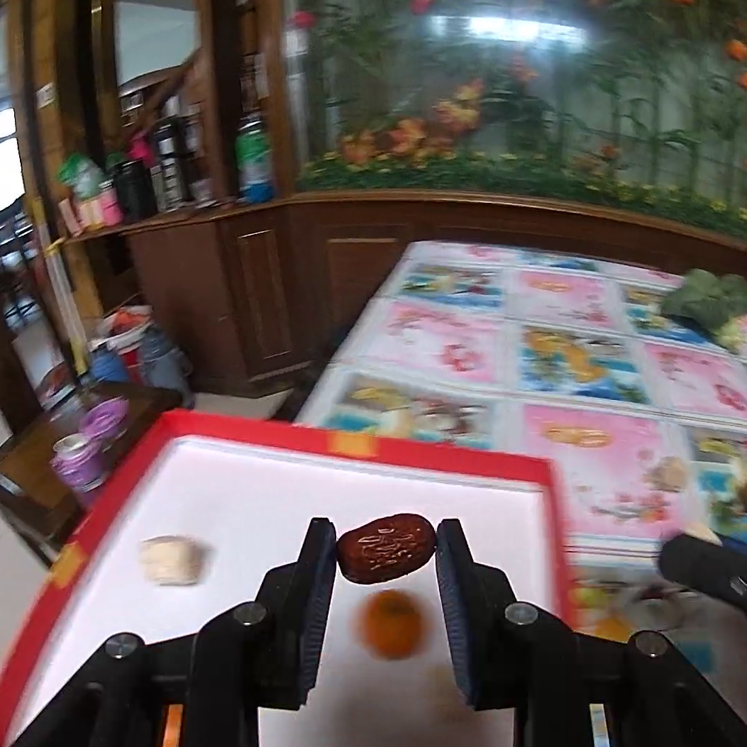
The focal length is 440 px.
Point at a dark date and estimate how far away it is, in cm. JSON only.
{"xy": [386, 549], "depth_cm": 11.2}
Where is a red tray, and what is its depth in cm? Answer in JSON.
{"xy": [545, 505], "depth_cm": 24.9}
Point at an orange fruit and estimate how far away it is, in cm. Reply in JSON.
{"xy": [390, 622], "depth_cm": 17.3}
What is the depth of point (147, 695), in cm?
6.0
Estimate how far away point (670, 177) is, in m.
1.035
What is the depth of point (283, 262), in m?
1.421
